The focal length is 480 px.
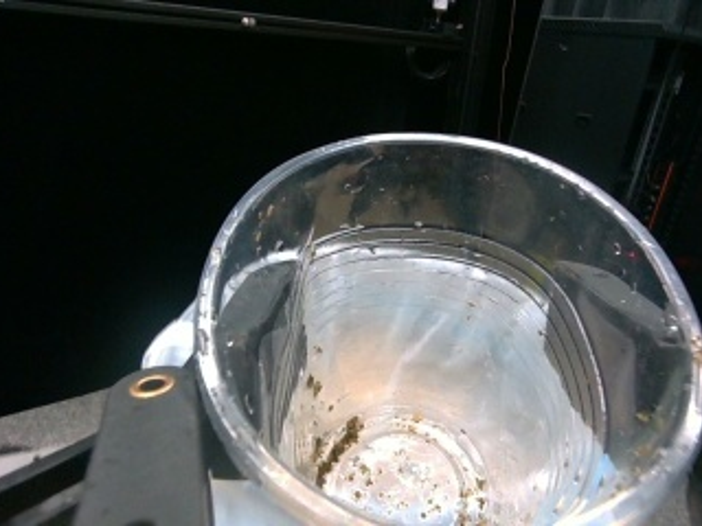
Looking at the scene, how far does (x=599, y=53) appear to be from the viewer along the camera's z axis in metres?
1.410

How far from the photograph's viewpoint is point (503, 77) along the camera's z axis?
1525mm

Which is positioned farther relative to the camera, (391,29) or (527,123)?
(527,123)

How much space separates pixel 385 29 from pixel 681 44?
1104 millimetres

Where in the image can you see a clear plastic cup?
(446, 362)

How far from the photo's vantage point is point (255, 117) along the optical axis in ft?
4.023

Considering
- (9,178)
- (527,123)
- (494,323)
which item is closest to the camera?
(494,323)

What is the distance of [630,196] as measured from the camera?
1960 millimetres

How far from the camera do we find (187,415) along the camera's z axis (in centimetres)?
6.4

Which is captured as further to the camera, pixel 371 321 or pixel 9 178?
pixel 9 178

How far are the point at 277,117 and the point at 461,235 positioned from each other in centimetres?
120.5

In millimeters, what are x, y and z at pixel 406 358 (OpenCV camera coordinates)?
(17, 29, 144)

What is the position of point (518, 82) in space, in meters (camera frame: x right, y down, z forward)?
(0.547, -0.590, 1.513)

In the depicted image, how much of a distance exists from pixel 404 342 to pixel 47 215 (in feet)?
3.837

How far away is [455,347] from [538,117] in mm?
1586

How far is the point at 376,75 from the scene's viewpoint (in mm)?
1355

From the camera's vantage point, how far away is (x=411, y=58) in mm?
1386

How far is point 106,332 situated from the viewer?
1265 mm
